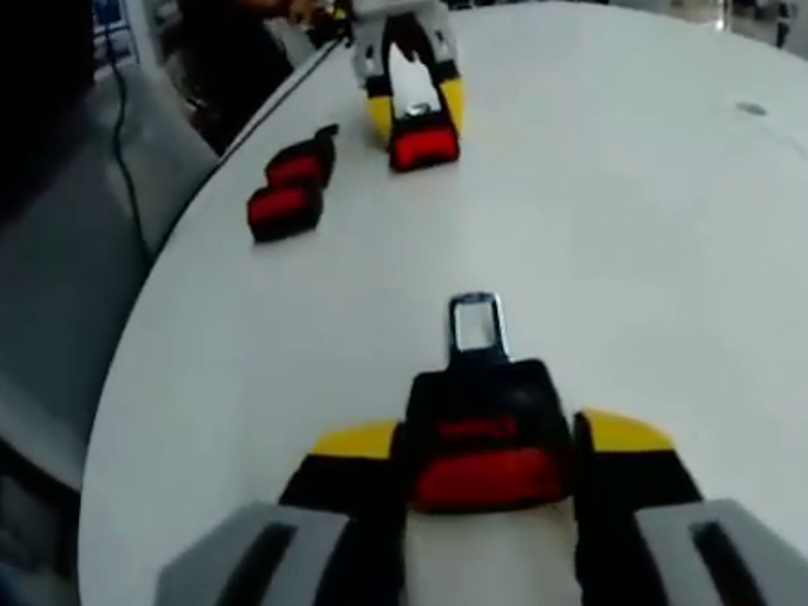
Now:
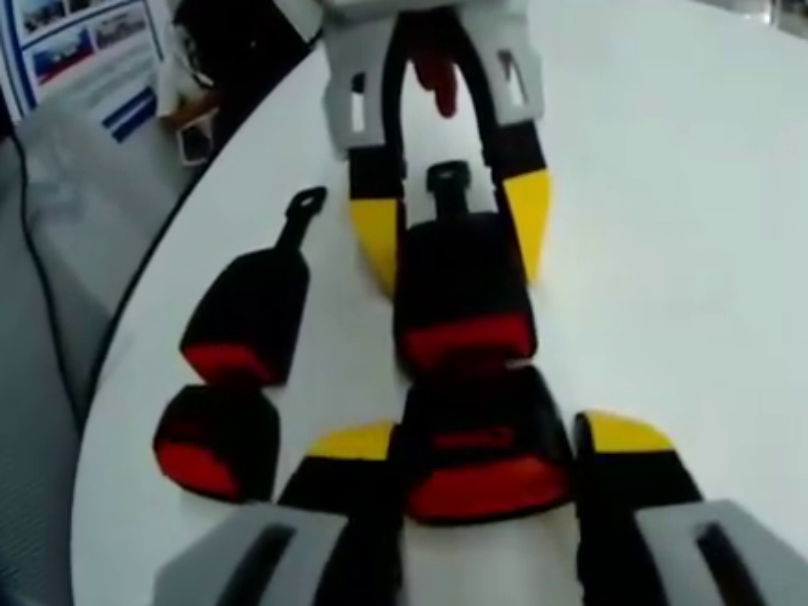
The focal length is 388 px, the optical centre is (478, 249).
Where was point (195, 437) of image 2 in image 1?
[282, 188]
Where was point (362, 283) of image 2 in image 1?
[368, 153]
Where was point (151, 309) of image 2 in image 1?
[213, 198]
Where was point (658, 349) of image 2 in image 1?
[529, 153]
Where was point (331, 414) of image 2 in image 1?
[354, 195]
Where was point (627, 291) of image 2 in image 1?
[514, 138]
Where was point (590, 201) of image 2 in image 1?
[498, 112]
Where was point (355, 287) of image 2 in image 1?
[364, 155]
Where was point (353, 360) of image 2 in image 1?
[366, 176]
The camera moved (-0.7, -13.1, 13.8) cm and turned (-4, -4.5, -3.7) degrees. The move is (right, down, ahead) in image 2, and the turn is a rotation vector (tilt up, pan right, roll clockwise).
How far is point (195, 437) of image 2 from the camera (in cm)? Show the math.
Same point in image 1: (282, 188)
Lens distortion: too large to triangulate
Estimated depth ≈ 9.8 cm
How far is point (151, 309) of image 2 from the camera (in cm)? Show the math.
Same point in image 1: (213, 198)
Lens distortion: too large to triangulate
Estimated depth ≈ 19.6 cm
